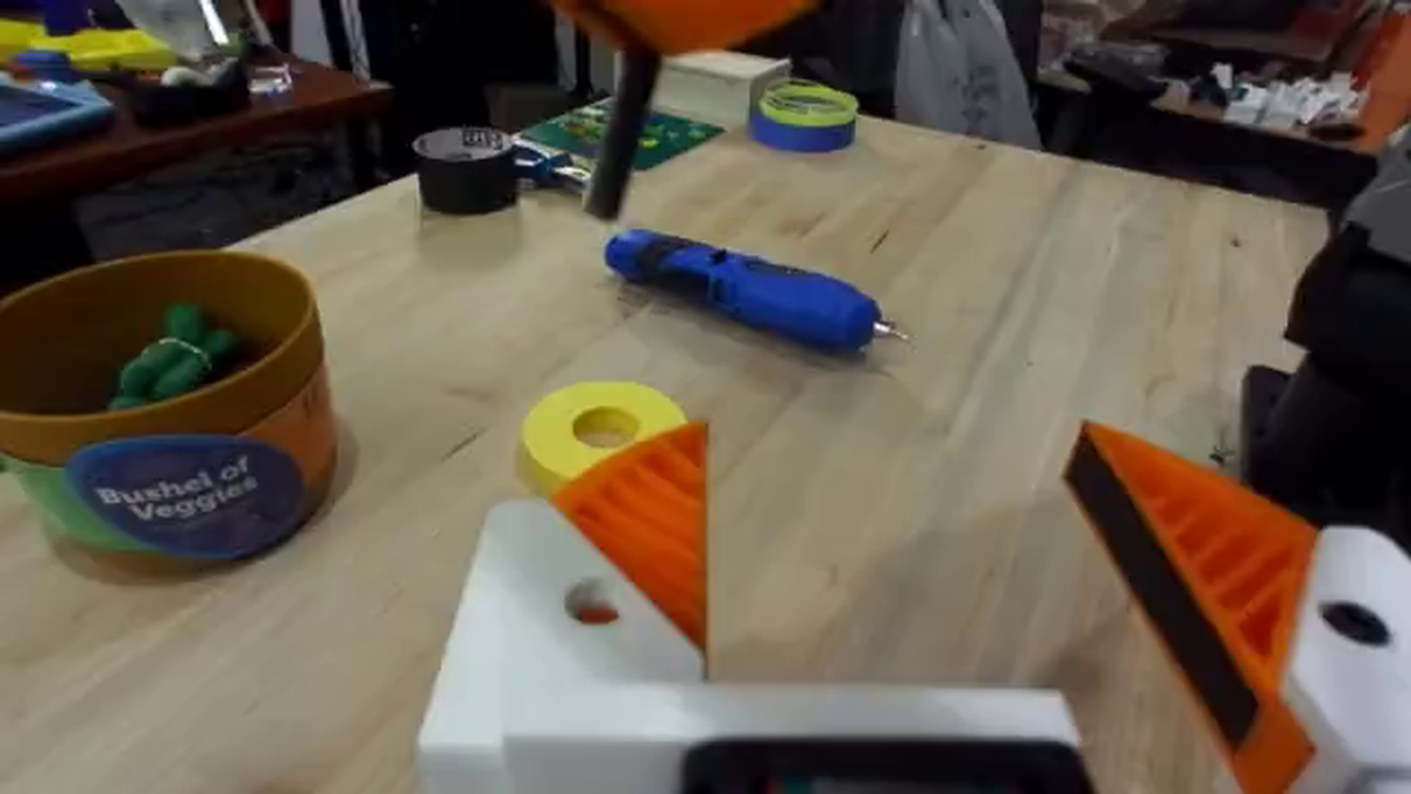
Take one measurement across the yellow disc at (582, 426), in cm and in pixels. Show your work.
True span ~ 8.9 cm
Edges: (519, 461), (653, 388)
Span in pixels = sqrt((653 - 519)**2 + (461 - 388)**2) = 153 px
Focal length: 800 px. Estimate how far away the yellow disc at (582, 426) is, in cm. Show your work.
Depth = focal length * true span / span in pixels = 800 * 8.9 / 153 = 46.5 cm
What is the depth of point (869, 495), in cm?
42.2
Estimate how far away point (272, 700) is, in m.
0.31
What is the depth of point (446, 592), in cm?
35.8
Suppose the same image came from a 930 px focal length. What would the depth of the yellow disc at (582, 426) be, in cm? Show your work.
Depth = focal length * true span / span in pixels = 930 * 8.9 / 153 = 54.1 cm
